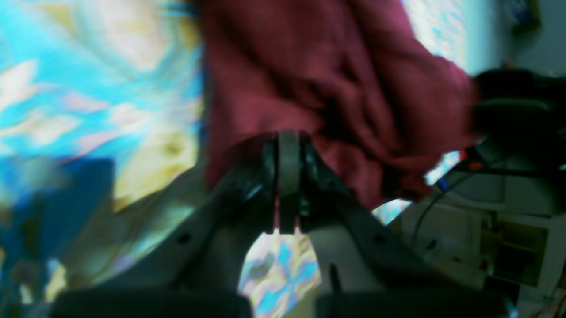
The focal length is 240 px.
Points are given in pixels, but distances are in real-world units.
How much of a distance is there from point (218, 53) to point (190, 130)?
0.144ft

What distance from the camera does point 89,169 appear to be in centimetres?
9.6

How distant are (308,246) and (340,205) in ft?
0.424

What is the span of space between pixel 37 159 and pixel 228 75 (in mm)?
87

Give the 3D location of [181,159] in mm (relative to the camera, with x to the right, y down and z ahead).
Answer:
(-53, -1, 120)

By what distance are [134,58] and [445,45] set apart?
0.489 m

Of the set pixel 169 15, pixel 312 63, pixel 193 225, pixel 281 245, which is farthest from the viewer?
pixel 281 245

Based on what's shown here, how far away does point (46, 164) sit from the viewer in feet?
0.284

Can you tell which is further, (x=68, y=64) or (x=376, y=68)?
(x=376, y=68)

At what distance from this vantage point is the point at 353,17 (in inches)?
5.81

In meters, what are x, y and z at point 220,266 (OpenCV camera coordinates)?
(-0.020, 0.032, 0.072)

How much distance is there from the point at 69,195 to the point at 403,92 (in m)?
0.185

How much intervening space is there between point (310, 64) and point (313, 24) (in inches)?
0.79

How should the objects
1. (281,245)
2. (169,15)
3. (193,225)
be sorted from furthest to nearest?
(281,245) → (169,15) → (193,225)

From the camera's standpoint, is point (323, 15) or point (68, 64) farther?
point (323, 15)

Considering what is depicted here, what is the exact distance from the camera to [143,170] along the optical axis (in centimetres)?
10.9

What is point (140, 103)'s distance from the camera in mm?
107

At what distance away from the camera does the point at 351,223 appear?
0.069m

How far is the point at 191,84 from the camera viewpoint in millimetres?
122

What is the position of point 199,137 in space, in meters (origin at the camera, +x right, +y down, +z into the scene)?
(-0.046, -0.013, 0.126)

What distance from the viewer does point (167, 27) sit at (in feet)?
0.366

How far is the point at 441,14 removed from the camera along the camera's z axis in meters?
0.395

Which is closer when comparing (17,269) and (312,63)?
(17,269)
